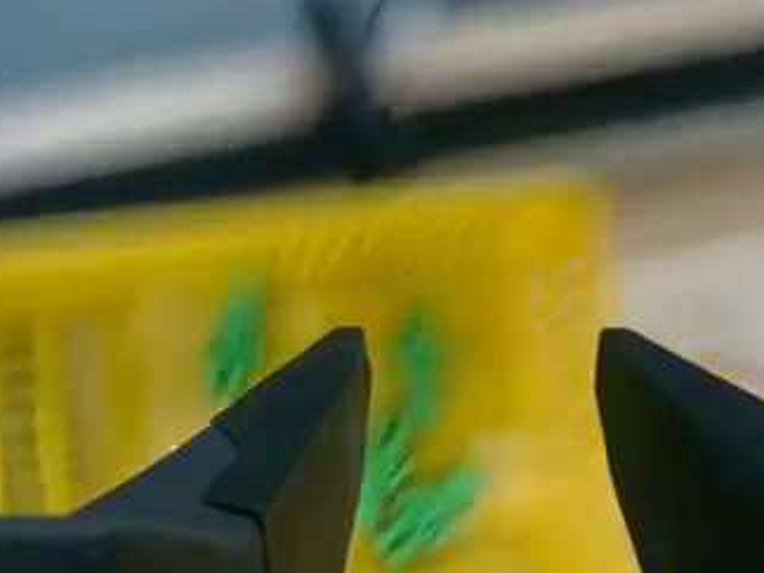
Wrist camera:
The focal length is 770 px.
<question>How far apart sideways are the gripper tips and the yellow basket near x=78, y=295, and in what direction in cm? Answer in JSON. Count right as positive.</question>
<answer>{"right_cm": -10.3}</answer>
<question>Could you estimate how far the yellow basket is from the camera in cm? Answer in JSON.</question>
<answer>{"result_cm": 20.6}</answer>
